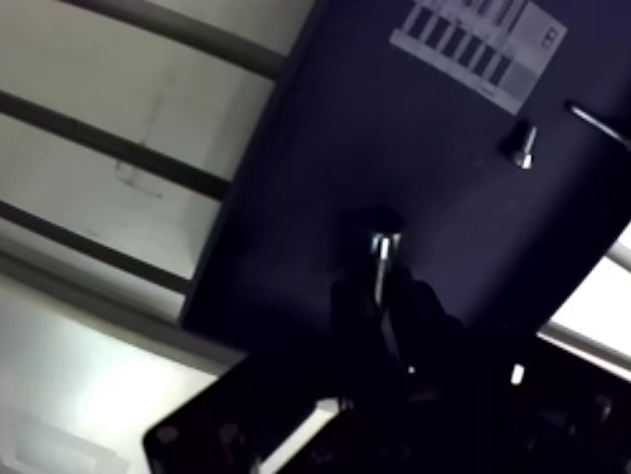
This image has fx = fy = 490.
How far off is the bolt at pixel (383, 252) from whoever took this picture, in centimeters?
16.9 cm or so.
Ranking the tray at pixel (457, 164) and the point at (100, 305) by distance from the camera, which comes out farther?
It would be the point at (100, 305).
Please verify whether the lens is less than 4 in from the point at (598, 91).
no
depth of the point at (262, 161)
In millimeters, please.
About 161 mm.
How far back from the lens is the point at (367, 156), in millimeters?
Looks like 160 mm.
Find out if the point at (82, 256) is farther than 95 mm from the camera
yes
